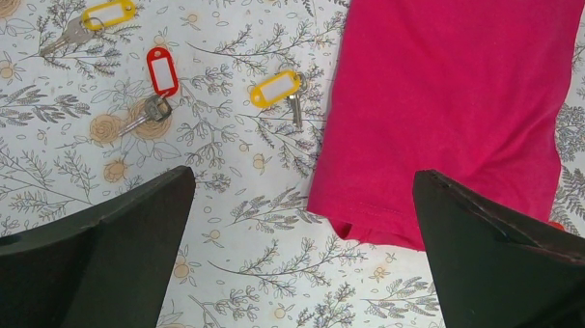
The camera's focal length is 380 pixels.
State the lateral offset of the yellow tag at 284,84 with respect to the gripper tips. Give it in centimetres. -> 2.1 centimetres left.
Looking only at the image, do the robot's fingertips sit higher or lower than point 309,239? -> Higher.
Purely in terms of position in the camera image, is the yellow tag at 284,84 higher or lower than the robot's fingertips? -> Higher.
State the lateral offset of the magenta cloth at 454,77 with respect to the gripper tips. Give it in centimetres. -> 13.6 centimetres right.
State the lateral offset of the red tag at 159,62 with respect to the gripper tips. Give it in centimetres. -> 13.6 centimetres left.
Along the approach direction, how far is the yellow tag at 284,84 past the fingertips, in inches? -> Around 6.9 inches.
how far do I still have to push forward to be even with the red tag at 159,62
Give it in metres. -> Around 0.189 metres.
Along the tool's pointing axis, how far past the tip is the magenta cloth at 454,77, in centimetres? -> Around 17.8 centimetres.
